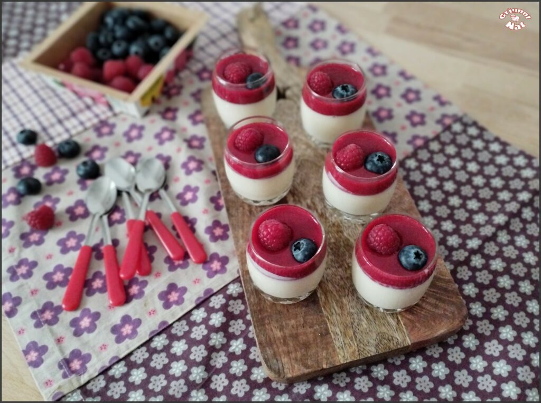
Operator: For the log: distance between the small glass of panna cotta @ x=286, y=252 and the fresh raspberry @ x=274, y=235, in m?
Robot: Roughly 0.016 meters in a straight line.
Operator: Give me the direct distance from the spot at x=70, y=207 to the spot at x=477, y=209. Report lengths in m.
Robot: Estimated: 0.342 meters.
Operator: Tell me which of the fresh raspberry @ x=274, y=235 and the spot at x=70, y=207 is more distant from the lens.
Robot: Farther: the spot at x=70, y=207
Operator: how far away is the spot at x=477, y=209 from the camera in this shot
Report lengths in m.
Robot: Its depth is about 0.647 meters.
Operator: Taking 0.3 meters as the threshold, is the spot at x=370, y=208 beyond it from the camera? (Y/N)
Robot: Y.
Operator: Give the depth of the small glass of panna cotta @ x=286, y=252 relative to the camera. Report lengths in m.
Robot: The depth is 0.548 meters.
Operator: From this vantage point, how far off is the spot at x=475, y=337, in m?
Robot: I'd estimate 0.574 meters.
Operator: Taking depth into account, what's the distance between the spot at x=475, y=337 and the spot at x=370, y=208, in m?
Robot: 0.123 meters or so.
